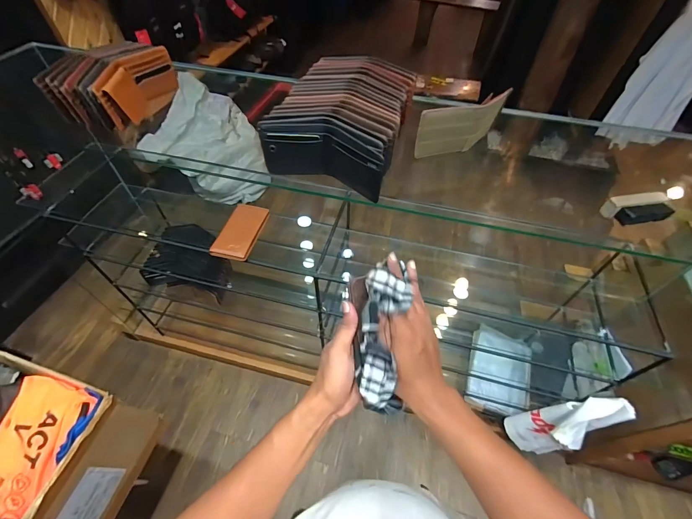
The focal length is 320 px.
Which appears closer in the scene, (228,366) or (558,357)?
(558,357)

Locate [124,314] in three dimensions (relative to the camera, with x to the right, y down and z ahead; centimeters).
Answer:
(-100.5, 25.2, 147.1)

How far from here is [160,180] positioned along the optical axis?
2020 millimetres

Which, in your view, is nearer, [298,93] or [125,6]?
[298,93]

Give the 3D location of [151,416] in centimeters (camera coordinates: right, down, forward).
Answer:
(-53.1, 43.0, 88.5)

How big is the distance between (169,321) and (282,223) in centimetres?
74.4

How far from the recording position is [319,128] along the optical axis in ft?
1.743

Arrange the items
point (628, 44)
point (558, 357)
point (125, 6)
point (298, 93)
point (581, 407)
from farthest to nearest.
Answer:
point (628, 44) → point (125, 6) → point (558, 357) → point (581, 407) → point (298, 93)

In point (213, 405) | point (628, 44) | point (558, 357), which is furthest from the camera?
point (628, 44)

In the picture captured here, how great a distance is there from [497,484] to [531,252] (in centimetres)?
191.4

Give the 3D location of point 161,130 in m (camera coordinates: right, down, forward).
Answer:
(-1.036, -0.722, 1.816)

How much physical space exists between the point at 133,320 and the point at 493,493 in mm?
1632

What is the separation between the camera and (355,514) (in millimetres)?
344

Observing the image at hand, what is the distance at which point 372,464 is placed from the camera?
4.279 feet

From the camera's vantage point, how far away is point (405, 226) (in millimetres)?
2087

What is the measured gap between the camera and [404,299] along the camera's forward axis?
39.9cm

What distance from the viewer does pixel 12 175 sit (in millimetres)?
1385

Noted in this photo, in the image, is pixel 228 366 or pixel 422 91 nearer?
pixel 228 366

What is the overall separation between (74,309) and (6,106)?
939 millimetres

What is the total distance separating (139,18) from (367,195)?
1887 mm

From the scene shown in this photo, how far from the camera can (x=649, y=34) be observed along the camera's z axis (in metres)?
1.908

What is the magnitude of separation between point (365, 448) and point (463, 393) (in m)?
0.462

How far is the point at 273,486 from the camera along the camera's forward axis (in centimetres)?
35.9
